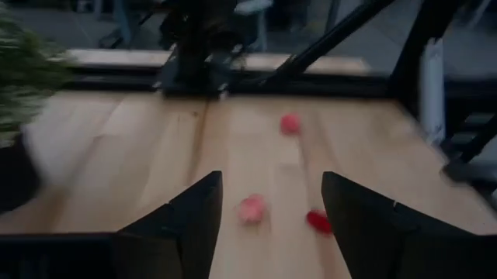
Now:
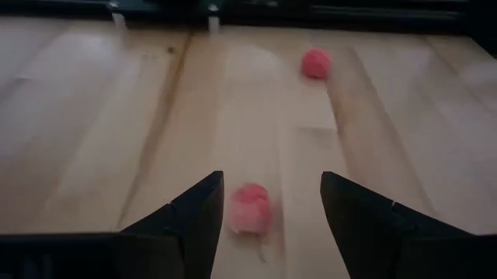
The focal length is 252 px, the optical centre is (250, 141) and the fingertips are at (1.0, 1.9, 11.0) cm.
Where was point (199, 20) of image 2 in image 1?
[212, 93]
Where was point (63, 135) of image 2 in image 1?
[134, 172]
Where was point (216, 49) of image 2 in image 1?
[225, 113]
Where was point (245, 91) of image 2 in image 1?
[245, 142]
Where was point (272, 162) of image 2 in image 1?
[265, 186]
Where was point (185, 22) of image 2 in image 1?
[203, 94]
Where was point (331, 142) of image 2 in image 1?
[300, 175]
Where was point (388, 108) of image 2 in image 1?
[337, 153]
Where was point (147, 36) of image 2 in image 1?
[178, 104]
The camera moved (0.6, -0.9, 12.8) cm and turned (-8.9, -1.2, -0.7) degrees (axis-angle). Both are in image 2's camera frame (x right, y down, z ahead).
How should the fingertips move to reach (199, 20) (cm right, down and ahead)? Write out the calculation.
Same point in image 1: (212, 93)
Lens distortion: small
Corrected for the turn = (212, 93) rotated by (8.9, 1.2, 0.7) degrees = (217, 51)
Parallax in y = 51 − 20 = 31 px
Pixels from centre = 51 − 141 = -90 px
Depth = (focal length × move down − pixels from centre × move ahead) / parallax = (252 × (-0.9) − (-90) × 12.8) / 31 = (-226.8 − (-1152)) / 31 = 925.2 / 31 = 29.8 cm
Right of the camera ≈ -6.0 cm
Down from the camera ≈ -14.5 cm
Offset = (right, down, depth) − fingertips = (-6.0, -14.5, 29.8) − (1.0, 1.9, 11.0) = (-7.0, -16.4, 18.8) cm
If I closed now, would that point be between the fingertips? no
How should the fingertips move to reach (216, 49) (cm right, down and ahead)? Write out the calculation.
Same point in image 1: (225, 113)
Lens distortion: small
Corrected for the turn = (225, 113) rotated by (8.9, 1.2, 0.7) degrees = (230, 72)
Parallax in y = 72 − 49 = 23 px
Pixels from centre = 72 − 141 = -69 px
Depth = (focal length × move down − pixels from centre × move ahead) / parallax = (252 × (-0.9) − (-69) × 12.8) / 23 = (-226.8 − (-883.2)) / 23 = 656.4 / 23 = 28.5 cm
Right of the camera = (x − centre x) × depth / focal length = (216 − 250) × 28.5 / 252 = -3.8 cm
Down from the camera = (y − centre y) × depth / focal length = (49 − 141) × 28.5 / 252 = -10.4 cm
Offset = (right, down, depth) − fingertips = (-3.8, -10.4, 28.5) − (1.0, 1.9, 11.0) = (-4.8, -12.3, 17.5) cm
If I closed now, would that point be between the fingertips? no
